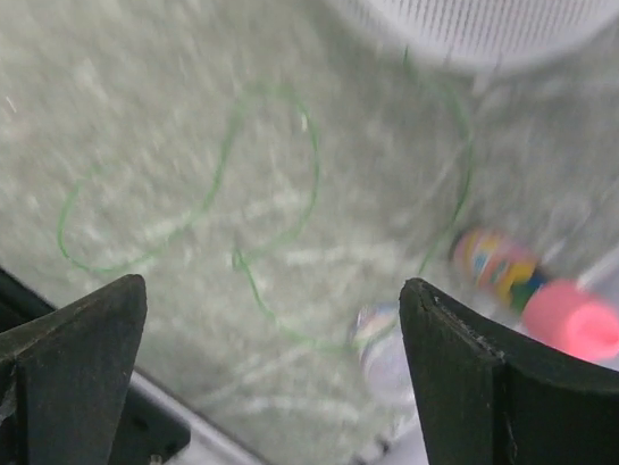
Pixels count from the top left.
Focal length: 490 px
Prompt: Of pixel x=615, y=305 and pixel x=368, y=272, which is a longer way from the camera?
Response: pixel x=615, y=305

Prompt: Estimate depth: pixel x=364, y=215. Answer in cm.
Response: 35.8 cm

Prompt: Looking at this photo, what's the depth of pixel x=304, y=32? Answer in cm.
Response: 30.2 cm

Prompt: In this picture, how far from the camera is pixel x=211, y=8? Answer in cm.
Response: 28.5 cm

